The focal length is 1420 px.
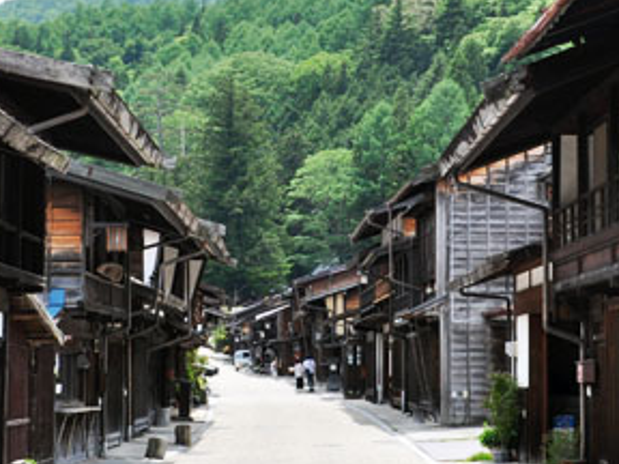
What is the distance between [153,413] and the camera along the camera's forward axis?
4619cm

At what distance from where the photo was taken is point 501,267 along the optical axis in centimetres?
2918

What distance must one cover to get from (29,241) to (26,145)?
6994 millimetres

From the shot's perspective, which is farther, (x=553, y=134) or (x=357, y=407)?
(x=357, y=407)

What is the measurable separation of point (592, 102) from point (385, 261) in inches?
1482

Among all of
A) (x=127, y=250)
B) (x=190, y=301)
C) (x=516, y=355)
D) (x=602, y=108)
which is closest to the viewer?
(x=602, y=108)

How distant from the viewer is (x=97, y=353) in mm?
33776

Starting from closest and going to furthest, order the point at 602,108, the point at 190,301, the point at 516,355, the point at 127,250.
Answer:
1. the point at 602,108
2. the point at 516,355
3. the point at 127,250
4. the point at 190,301

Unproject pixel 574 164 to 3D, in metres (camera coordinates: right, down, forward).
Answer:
(4.47, -1.14, 23.99)

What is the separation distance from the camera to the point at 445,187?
42.6 m

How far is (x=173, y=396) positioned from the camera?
50657 millimetres

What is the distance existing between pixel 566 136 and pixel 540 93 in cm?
425

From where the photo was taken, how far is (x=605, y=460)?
862 inches

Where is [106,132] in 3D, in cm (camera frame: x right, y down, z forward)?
(-316, -155, 2218)

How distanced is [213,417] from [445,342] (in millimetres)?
12963

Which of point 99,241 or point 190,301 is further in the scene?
point 190,301

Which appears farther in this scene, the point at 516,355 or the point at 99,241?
the point at 99,241

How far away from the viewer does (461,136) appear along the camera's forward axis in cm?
2641

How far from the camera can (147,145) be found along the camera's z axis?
22.8 metres

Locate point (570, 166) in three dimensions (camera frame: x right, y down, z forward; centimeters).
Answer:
(446, -112, 2432)

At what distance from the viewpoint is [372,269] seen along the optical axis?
64306mm

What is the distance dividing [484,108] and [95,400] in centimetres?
1465

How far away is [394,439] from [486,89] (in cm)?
1999
